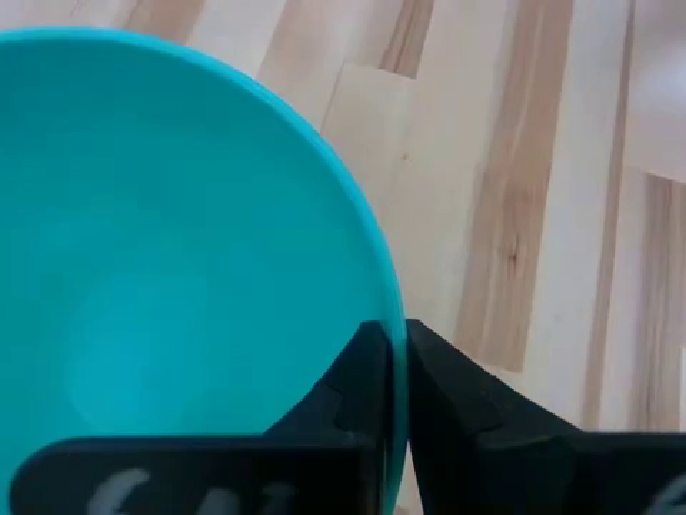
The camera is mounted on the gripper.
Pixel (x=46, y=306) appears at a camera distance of 13.7 cm.
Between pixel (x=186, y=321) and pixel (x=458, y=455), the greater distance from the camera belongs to pixel (x=186, y=321).
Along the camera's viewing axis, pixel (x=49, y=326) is 13.7 cm out.
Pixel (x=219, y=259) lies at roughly 13.3 cm from the camera.
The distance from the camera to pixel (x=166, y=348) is 14.2 cm.
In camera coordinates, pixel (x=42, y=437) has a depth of 13.5 cm.
